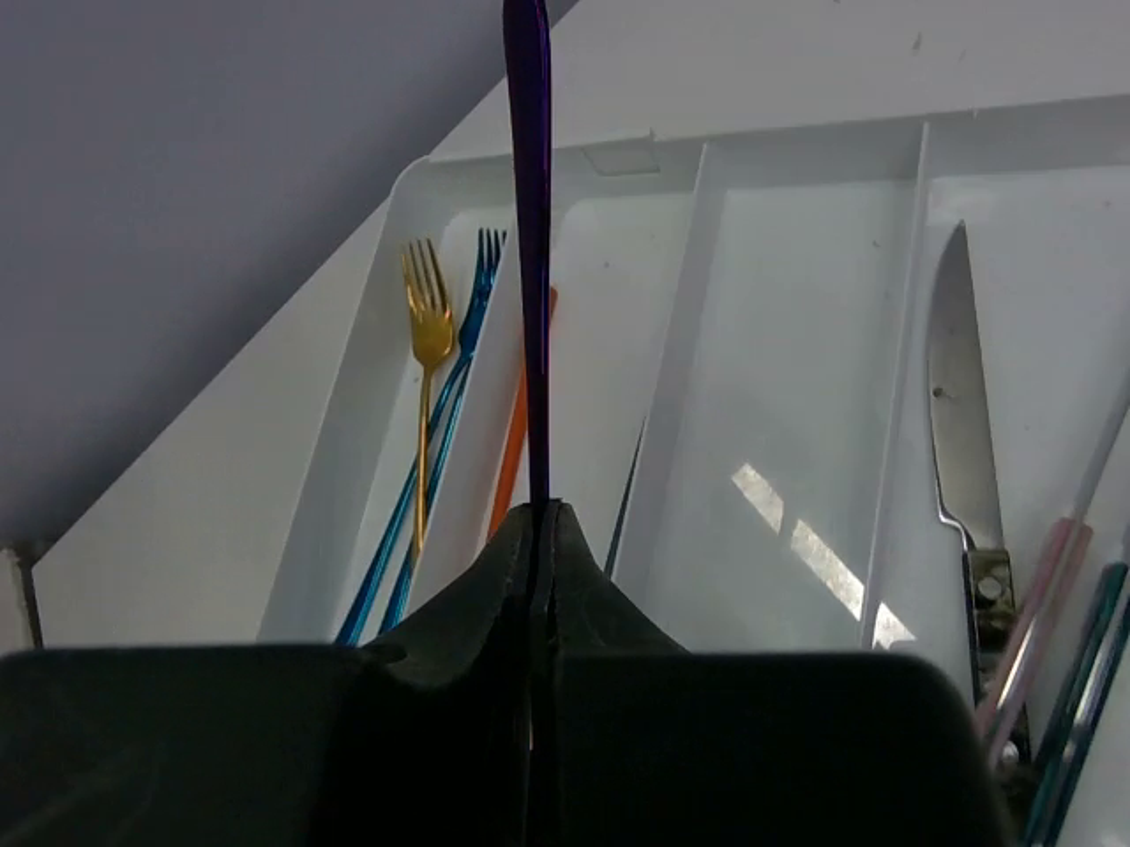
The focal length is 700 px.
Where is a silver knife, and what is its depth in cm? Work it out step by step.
Position in the image: (963, 463)
Endpoints: (938, 267), (993, 672)
Size in the image = sqrt((993 - 938)^2 + (672 - 267)^2) = 409 px
Actual size ≈ 13.7 cm
Depth = focal length * actual size / size in the image = 700 * 13.7 / 409 = 23.4 cm
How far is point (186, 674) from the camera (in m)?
0.03
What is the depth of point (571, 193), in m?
0.33
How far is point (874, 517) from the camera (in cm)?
22.9
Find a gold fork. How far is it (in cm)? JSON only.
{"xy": [429, 309], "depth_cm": 33.7}
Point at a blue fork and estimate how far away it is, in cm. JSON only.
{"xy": [359, 607], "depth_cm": 32.0}
